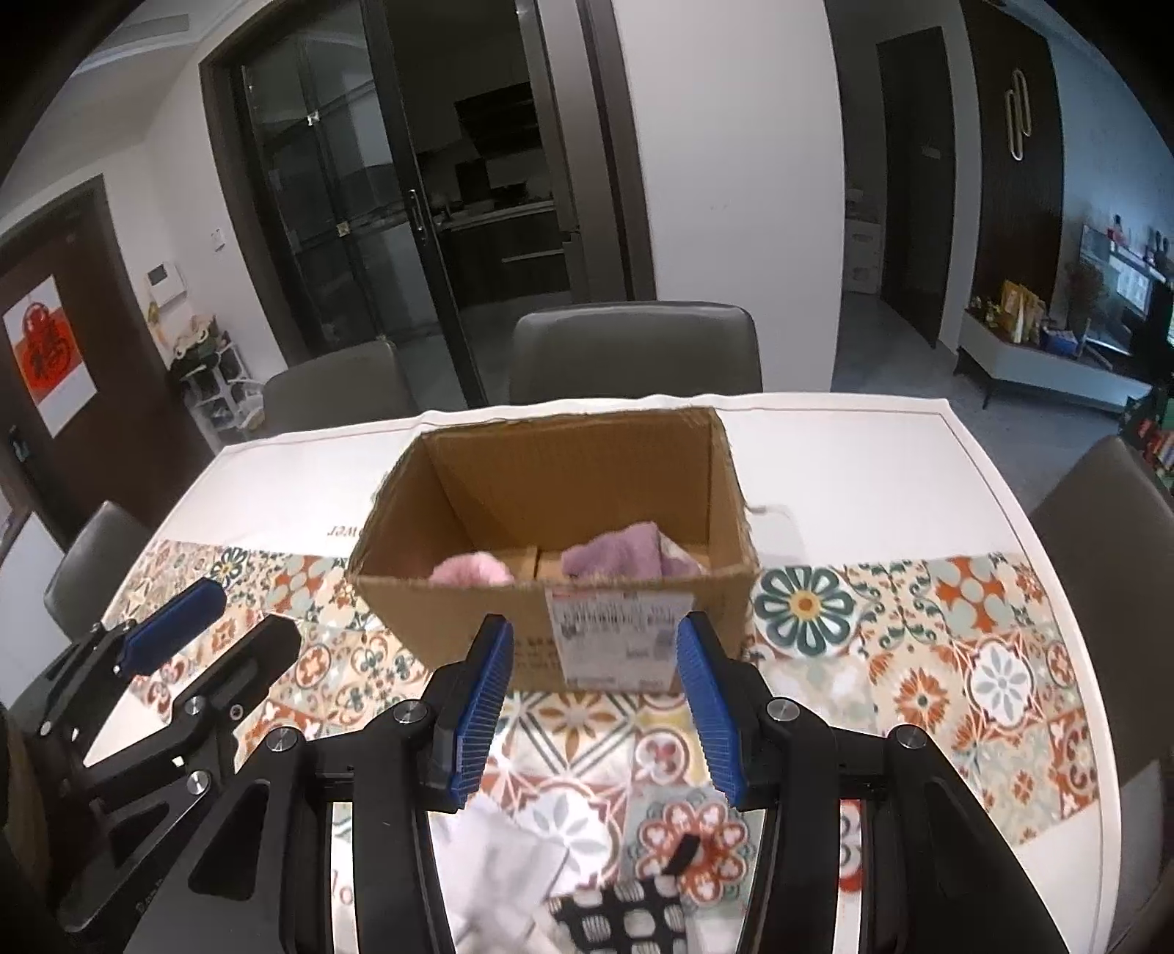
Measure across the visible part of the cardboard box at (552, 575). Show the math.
Real span ~ 19.7 cm
Edges: (543, 417), (559, 690)
Apparent span = sqrt((559 - 543)**2 + (690 - 417)**2) = 273 px
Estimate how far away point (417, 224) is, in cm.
122.7
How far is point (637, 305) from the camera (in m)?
0.60
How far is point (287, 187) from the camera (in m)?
1.11
